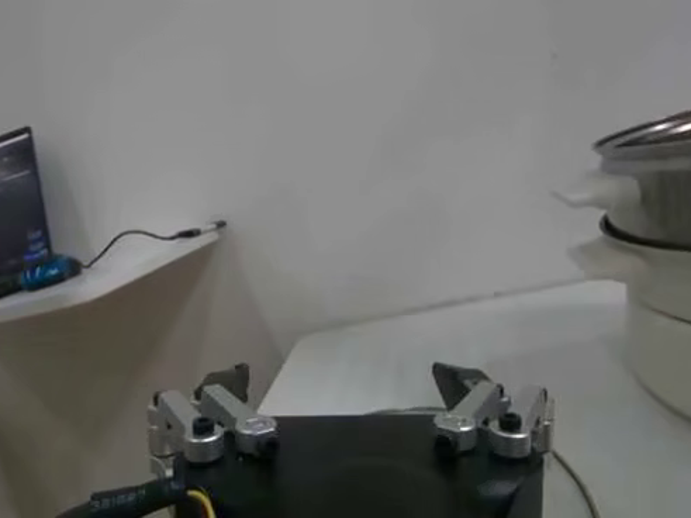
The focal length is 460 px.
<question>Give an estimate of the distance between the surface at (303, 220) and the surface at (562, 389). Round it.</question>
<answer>Approximately 0.45 m</answer>
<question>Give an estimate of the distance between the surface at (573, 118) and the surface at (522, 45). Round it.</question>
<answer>Approximately 0.12 m</answer>
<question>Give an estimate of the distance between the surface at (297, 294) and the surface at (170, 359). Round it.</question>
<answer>Approximately 0.29 m</answer>
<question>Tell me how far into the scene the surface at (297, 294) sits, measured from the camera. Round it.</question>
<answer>Approximately 0.79 m</answer>
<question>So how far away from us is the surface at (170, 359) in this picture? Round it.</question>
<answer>Approximately 0.86 m</answer>
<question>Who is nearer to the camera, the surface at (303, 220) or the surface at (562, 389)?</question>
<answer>The surface at (562, 389)</answer>
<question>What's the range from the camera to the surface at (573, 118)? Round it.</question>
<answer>Approximately 0.66 m</answer>
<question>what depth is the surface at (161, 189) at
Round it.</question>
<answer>Approximately 0.79 m</answer>
